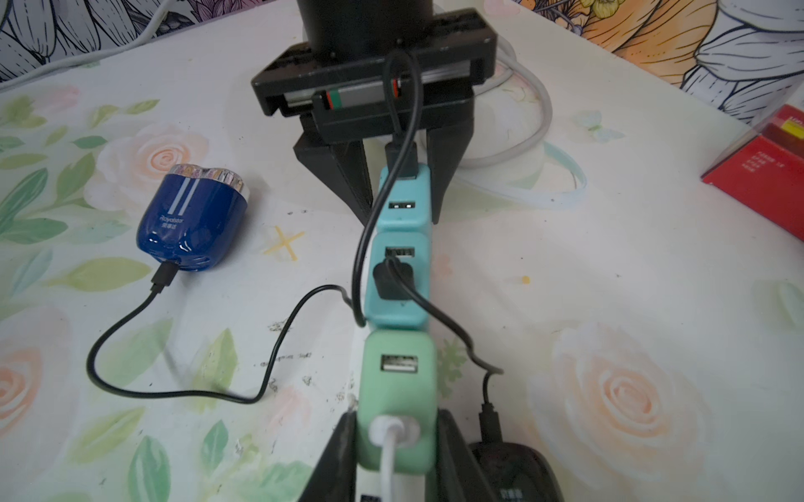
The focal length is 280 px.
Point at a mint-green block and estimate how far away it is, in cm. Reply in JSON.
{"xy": [395, 393], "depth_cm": 7.8}
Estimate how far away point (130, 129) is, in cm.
25.6
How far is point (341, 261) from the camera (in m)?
0.20
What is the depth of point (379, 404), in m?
0.08
